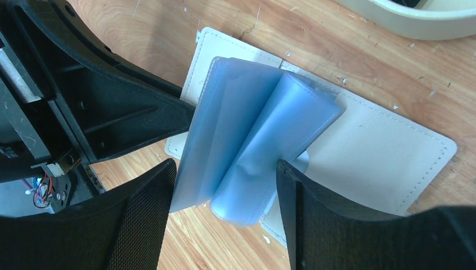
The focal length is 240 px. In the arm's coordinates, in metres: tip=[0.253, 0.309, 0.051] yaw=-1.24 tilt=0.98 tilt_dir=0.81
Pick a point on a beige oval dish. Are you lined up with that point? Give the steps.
Beige oval dish: at (440, 19)
Spot straight below the gripper: (226, 165)
Error right in the picture ~ 0.099 m
Error up in the picture ~ 0.060 m
Picture right, in the arm's axes = (cos(yaw), sin(yaw)) = (cos(-1.24), sin(-1.24)) = (0.325, -0.946)
Picture up, in the arm's axes = (-sin(yaw), cos(yaw)) = (0.946, 0.325)
Move = error right * picture right + error up * picture up = 0.099 * (0.325, -0.946) + 0.060 * (0.946, 0.325) = (0.089, -0.074) m
New position = tip + move = (0.253, 0.309) + (0.089, -0.074) = (0.342, 0.235) m
Length of the move = sqrt(0.089**2 + (-0.074)**2) = 0.116 m
Lined up (within 0.02 m)? 0.116 >= 0.02, so no
